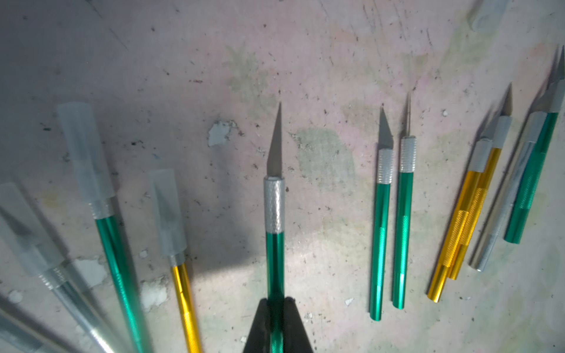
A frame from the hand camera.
What's the spatial distance between the spot at pixel [48, 277] and the spot at pixel [247, 252] (inches)? Format: JSON Answer: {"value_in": 3.8}
the depth at the spot at pixel [48, 277] (inches)? Format: JSON Answer: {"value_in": 3.8}
Give me the direct distance from the spot at pixel [234, 67] to the spot at pixel [348, 46]. Use inches. Format: JSON Answer: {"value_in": 2.5}
